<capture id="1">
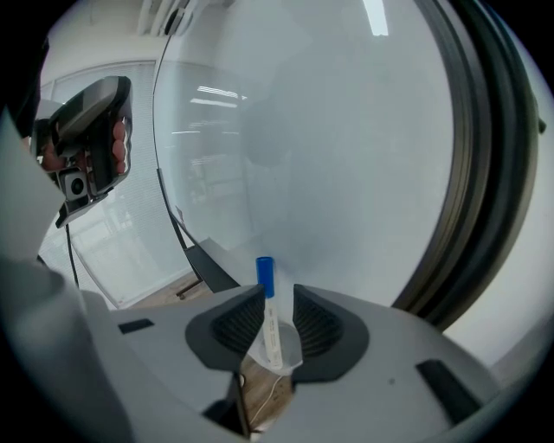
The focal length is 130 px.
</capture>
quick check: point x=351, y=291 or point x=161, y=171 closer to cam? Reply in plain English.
Weighing point x=351, y=291 against point x=161, y=171 for camera distance, the nearer is point x=351, y=291.

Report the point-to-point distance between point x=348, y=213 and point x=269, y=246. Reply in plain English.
The vector from point x=348, y=213 to point x=269, y=246 has a length of 9.0 centimeters.

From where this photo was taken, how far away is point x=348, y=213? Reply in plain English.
Measured from the camera, point x=348, y=213 is 7.6 centimeters away.

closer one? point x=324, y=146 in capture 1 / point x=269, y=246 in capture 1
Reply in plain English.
Comparing point x=324, y=146 in capture 1 with point x=269, y=246 in capture 1, the nearer to the camera is point x=324, y=146 in capture 1.

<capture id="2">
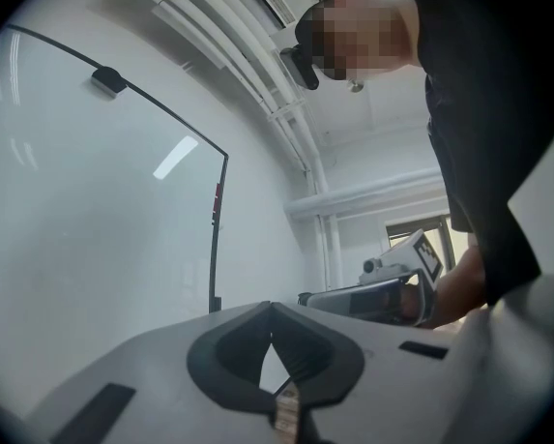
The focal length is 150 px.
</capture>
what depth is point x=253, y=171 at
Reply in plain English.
The camera's distance to point x=253, y=171 comes out to 138.4 centimeters.

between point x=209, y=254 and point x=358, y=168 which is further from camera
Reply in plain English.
Measured from the camera, the farther of point x=209, y=254 and point x=358, y=168 is point x=358, y=168.

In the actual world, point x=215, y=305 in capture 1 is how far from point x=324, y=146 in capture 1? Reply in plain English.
The actual distance between point x=215, y=305 in capture 1 and point x=324, y=146 in capture 1 is close to 11.3 centimeters.

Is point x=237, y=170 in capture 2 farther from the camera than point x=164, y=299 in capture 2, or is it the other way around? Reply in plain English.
Of point x=237, y=170 in capture 2 and point x=164, y=299 in capture 2, the one with the larger depth is point x=237, y=170 in capture 2.

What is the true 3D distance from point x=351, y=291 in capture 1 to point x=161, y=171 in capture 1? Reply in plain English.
The actual distance between point x=351, y=291 in capture 1 and point x=161, y=171 in capture 1 is close to 93.8 centimeters.

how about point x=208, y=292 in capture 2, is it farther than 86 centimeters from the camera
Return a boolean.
False

